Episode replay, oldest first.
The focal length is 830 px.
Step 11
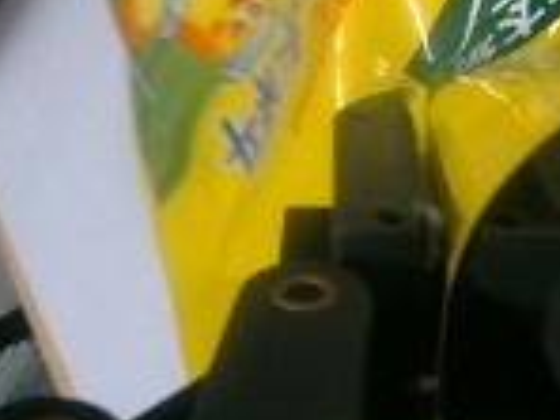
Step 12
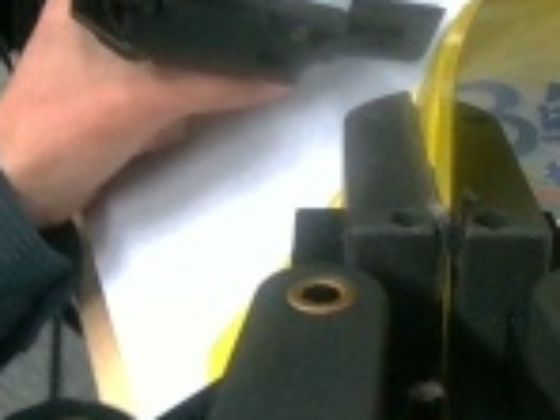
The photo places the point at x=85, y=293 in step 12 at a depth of 35.6 cm.
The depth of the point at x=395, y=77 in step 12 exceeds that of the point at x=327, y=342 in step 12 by 27.2 cm.
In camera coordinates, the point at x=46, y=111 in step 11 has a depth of 25.9 cm.
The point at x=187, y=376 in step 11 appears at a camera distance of 17.2 cm.
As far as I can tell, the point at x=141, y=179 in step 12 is 36.8 cm from the camera.
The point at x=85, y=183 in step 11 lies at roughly 22.8 cm from the camera.
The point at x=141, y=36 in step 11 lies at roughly 22.1 cm from the camera.
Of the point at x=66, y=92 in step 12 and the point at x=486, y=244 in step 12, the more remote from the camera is the point at x=66, y=92 in step 12.
